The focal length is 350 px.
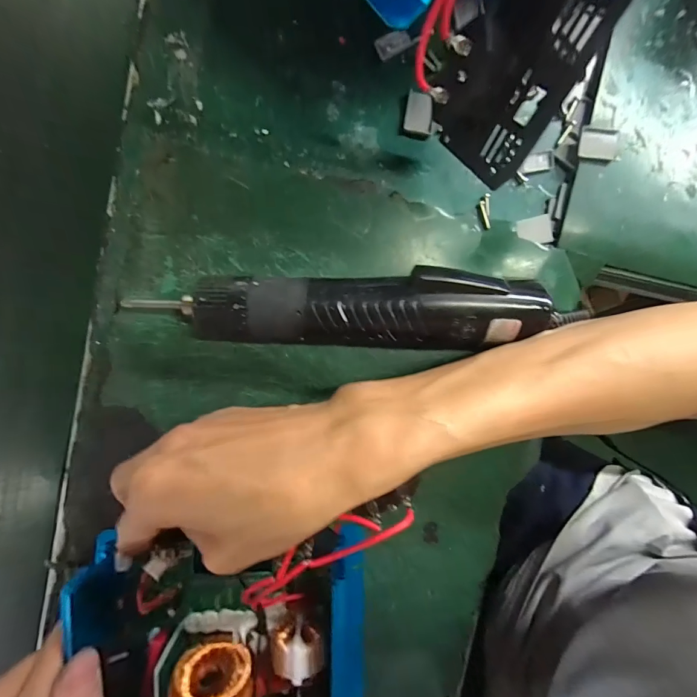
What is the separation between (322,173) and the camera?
21.5 centimetres

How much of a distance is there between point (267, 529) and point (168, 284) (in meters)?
0.152

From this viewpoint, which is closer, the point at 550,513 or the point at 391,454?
the point at 391,454

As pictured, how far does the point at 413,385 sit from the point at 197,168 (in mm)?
180

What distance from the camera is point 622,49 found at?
0.686 feet

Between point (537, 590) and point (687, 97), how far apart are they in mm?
410

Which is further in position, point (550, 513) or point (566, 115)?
point (550, 513)

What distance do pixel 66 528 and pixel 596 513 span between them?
0.452 meters

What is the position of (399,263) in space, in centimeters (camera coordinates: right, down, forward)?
(3.3, -5.5, 22.2)

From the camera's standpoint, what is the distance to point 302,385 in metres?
0.224

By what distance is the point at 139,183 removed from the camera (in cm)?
20.8

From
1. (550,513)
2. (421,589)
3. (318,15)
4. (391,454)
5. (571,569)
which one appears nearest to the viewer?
(391,454)

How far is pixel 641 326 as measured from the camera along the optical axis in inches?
7.03

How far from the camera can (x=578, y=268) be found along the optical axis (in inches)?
8.80

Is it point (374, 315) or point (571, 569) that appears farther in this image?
point (571, 569)

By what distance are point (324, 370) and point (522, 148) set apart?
0.162 metres

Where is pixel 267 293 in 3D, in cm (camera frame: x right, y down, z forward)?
(-4.3, -2.9, 18.3)

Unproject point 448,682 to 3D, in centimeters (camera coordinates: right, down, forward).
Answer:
(7.0, 23.4, 24.3)

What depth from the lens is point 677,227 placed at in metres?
0.221

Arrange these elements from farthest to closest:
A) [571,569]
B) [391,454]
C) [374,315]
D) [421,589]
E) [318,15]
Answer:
1. [571,569]
2. [421,589]
3. [318,15]
4. [374,315]
5. [391,454]

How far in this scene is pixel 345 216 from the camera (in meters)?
0.217

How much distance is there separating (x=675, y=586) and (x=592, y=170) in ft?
0.860

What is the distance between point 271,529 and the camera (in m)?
0.148
